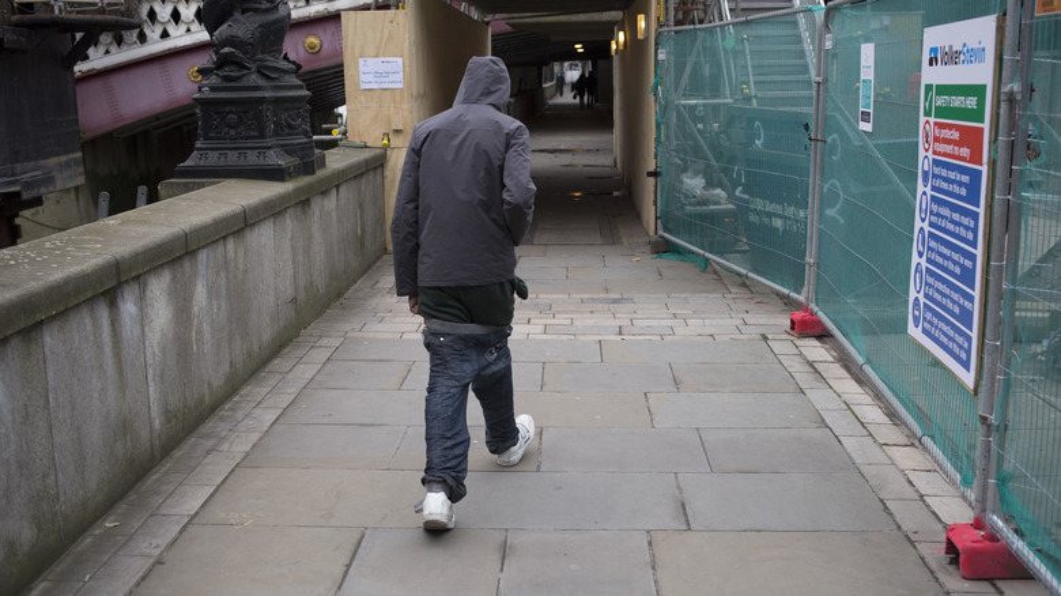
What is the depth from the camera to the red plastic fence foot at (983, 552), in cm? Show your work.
Opposite edges: (947, 527), (1031, 578)
Actual size across the line of sight ≈ 33.7 cm
Apparent size = √((1031 - 947)² + (578 - 527)²) = 98 px
Focal length ≈ 1070 px
Depth = focal length · actual size / apparent size = 1070 · 33.7 / 98 = 367.9 cm
